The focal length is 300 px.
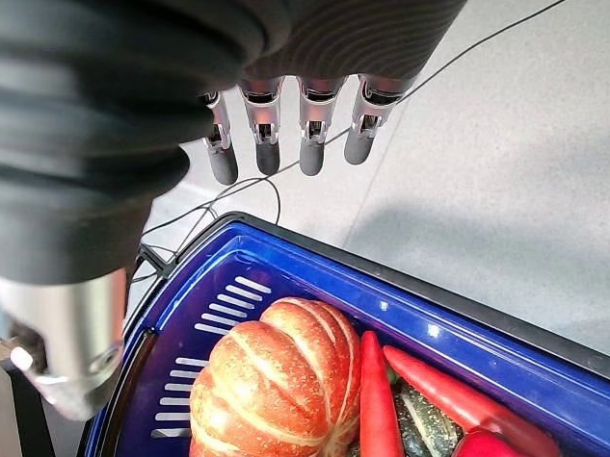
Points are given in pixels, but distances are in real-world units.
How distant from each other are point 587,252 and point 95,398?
62.4 centimetres

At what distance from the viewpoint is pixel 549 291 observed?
0.485 meters

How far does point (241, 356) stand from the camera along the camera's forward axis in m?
0.248

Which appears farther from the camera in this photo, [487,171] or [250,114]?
[487,171]

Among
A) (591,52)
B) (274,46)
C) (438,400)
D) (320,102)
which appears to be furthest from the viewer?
(591,52)

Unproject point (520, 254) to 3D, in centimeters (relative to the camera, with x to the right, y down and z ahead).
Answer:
(35.3, 4.3, 52.2)

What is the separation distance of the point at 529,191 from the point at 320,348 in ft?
1.629

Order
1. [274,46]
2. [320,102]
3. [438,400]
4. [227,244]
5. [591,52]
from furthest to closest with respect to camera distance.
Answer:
[591,52] > [227,244] > [438,400] > [320,102] > [274,46]

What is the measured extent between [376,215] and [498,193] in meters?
0.220

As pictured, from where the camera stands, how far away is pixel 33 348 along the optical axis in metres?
0.059

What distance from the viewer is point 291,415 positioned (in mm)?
223

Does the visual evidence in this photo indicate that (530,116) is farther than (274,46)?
Yes

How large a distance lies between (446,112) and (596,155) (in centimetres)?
26.4

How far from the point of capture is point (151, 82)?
0.155 feet

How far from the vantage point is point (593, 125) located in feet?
1.744

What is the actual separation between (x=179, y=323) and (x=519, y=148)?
0.633 metres

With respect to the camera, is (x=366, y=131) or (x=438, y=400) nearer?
(x=366, y=131)

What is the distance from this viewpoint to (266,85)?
13.2 cm

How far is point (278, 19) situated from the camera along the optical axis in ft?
0.203

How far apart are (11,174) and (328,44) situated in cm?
7.2

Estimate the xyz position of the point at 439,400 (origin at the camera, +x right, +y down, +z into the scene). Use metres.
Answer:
(0.098, 0.125, 0.223)

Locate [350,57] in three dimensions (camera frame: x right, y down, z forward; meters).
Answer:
(0.012, -0.047, 0.087)

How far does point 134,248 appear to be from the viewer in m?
0.063
